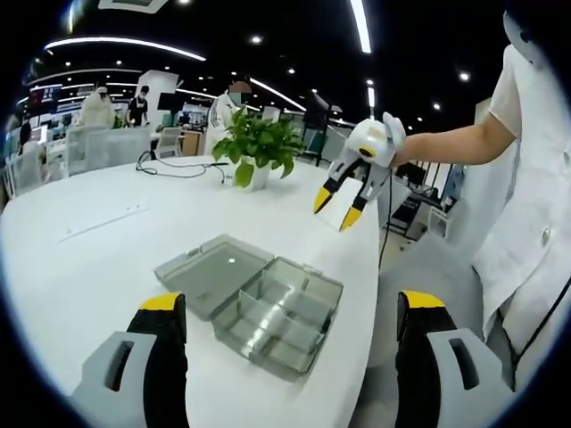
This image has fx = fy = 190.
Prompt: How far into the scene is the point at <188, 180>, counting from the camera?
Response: 662 millimeters

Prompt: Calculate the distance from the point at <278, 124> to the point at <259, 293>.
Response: 594 millimeters

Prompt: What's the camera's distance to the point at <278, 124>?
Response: 646 millimeters

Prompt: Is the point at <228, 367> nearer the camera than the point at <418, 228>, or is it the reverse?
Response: The point at <228, 367>

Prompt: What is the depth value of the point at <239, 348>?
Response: 161 millimeters

